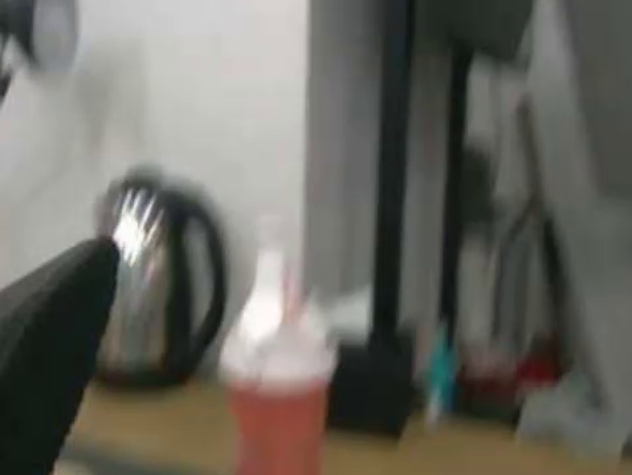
What's the front-to-back distance from point 404,1 to point 628,218, relative to the camera in cm? Format: JSON
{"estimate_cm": 181}
From where this photo was taken, how far away is point 371,5 in cm? Format: JSON
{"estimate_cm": 106}
Can you tell me which is farther away, point 361,159 or point 280,382? Format: JSON
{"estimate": "point 361,159"}
Distance between point 110,167 and point 628,218 please
Use cm. Format: JSON
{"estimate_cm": 242}
Give me the range from the camera to point 337,377. Use cm. Format: JSON
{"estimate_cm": 83}
Depth to point 110,167, please. Use cm. Format: JSON
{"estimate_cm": 106}
If you measured straight from point 280,382 to point 361,159 with a ruler, what would you get in cm? Format: JSON
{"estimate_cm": 65}
How far apart are point 404,1 and point 337,377 in real space, point to point in cm? Format: JSON
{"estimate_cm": 43}
